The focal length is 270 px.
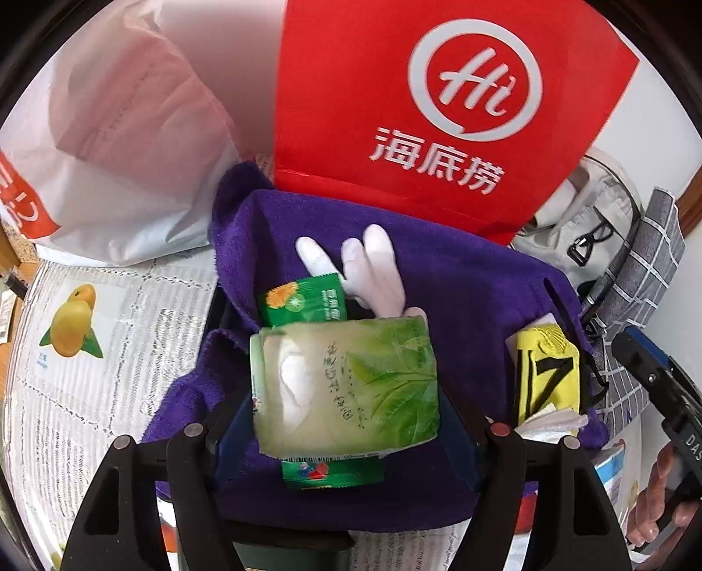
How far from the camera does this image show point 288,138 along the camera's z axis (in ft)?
0.494

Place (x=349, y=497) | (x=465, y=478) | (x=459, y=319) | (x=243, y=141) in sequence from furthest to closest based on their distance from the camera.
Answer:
1. (x=459, y=319)
2. (x=243, y=141)
3. (x=349, y=497)
4. (x=465, y=478)

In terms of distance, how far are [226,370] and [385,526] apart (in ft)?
0.383

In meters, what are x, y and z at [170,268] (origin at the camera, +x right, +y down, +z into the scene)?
(-0.137, -0.028, 0.175)

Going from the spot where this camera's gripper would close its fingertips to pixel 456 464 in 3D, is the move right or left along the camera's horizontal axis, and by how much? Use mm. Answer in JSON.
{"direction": "right", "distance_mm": 38}

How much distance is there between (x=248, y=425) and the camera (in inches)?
3.51

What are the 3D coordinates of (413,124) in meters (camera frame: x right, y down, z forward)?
(0.041, -0.110, 0.134)

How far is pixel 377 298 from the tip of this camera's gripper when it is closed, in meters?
0.047

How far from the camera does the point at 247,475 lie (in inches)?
4.77

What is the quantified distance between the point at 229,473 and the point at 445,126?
0.201 m

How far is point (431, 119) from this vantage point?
12.9cm

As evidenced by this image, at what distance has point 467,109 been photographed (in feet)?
0.386

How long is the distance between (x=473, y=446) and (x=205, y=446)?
0.269 ft

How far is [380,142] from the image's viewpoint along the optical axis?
0.149m

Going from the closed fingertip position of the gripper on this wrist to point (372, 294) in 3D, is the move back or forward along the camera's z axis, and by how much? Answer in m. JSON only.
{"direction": "forward", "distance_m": 0.021}

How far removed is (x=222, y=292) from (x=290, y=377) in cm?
7.9

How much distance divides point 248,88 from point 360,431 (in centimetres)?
28.1

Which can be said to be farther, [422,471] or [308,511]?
[422,471]

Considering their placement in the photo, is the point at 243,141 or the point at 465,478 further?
the point at 243,141

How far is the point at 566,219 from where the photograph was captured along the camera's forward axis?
0.200 m

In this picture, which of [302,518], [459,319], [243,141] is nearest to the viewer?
[302,518]

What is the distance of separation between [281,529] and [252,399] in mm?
71

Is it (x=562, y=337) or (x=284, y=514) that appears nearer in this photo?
(x=284, y=514)

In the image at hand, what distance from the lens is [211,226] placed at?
0.558 feet

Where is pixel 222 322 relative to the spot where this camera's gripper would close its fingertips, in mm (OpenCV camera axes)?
(-66, -25, 2)

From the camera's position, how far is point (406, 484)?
0.138 metres

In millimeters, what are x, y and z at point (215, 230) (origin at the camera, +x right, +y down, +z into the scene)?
(-92, -52, 168)
